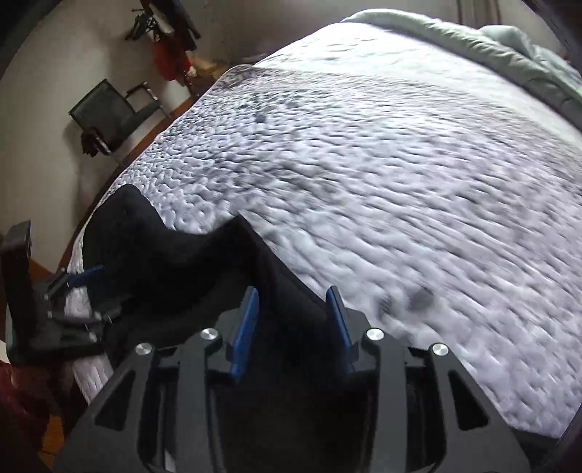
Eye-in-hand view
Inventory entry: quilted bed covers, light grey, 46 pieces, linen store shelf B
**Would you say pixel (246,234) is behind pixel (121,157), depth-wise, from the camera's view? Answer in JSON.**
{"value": false}

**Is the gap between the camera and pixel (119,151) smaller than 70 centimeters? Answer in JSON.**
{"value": false}

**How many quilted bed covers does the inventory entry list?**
46 pieces

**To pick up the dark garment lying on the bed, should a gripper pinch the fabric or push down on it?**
Pinch

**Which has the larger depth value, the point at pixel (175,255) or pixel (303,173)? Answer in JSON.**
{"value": "pixel (303,173)"}

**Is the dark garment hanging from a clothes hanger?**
No

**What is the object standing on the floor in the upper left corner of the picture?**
It is a dark chair with armrests.

